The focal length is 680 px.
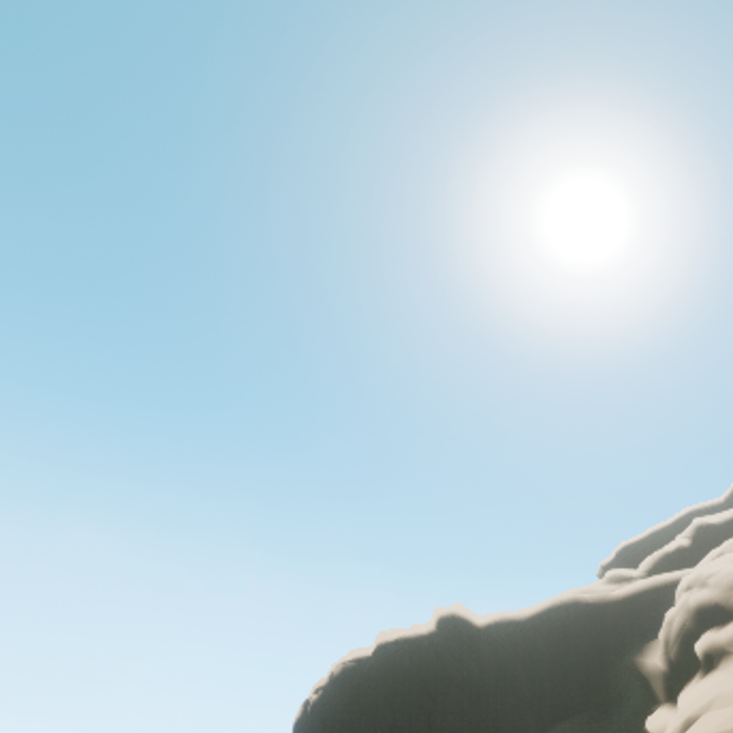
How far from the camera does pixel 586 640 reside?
30.1 metres

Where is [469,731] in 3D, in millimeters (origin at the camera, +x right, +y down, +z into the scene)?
(5348, 19243, 32738)

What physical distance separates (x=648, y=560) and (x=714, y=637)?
14025 mm

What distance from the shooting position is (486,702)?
3320cm

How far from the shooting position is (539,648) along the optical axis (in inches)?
1267

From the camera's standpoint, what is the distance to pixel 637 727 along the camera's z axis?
22.4 meters

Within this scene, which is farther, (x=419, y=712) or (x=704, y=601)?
(x=419, y=712)

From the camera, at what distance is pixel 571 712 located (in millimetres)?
29130

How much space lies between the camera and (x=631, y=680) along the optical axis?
2706 cm

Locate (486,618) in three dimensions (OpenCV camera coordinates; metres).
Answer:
(6.51, 13.82, 34.67)

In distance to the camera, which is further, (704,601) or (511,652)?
(511,652)

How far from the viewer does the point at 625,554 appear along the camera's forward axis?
164 ft

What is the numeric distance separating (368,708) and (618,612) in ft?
49.9

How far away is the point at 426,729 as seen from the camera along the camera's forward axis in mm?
33681

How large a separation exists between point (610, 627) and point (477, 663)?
8177mm

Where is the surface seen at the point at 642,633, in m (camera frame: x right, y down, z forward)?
(12.99, 12.70, 29.14)

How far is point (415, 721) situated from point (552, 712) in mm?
7927

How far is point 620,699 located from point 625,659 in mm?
2002

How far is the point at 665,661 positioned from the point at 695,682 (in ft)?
11.0

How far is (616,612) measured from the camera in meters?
30.5
